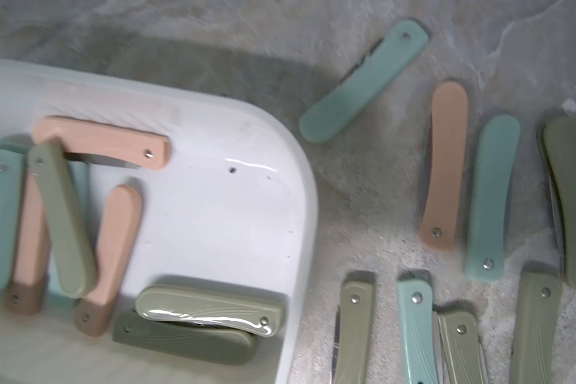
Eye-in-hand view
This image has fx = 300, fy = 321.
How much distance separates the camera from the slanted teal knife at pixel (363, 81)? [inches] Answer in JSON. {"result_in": 7.8}
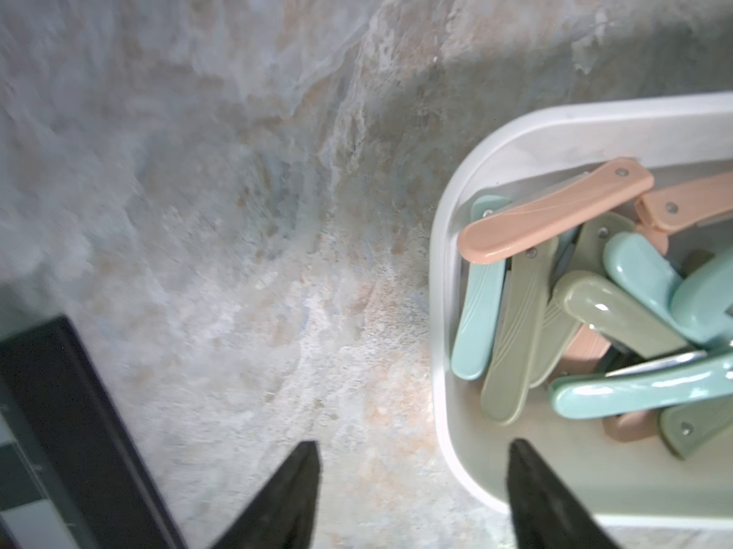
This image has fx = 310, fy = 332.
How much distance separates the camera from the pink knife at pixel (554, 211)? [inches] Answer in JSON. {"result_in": 6.1}
